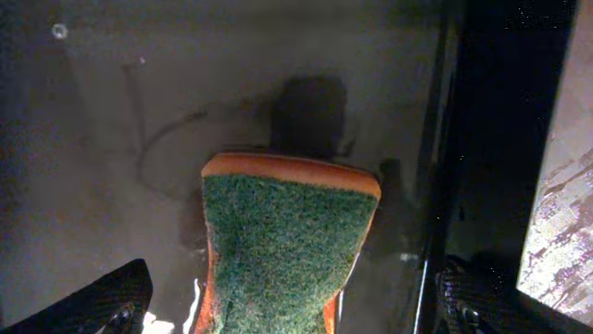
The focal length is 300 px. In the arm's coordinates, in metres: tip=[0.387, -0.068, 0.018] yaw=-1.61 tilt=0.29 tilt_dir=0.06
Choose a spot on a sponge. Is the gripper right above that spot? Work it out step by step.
Sponge: at (289, 205)
Spot straight below the gripper: (294, 274)
Offset right in the image ~ -0.001 m
Offset up in the image ~ 0.024 m
Image right, in the arm's axes = (cos(yaw), sin(yaw)) = (cos(-1.61), sin(-1.61)) = (-0.039, -0.999)
Image up, in the arm's axes = (-sin(yaw), cos(yaw)) = (0.999, -0.039)
Move = offset right * image right + offset up * image up = -0.001 * (-0.039, -0.999) + 0.024 * (0.999, -0.039) = (0.024, 0.000) m
Goal = tip + move = (0.387, -0.068) + (0.024, 0.000) = (0.411, -0.068) m
Length of the move = sqrt(0.024**2 + 0.000**2) = 0.024 m
Lined up (within 0.02 m)? 0.024 >= 0.02, so no
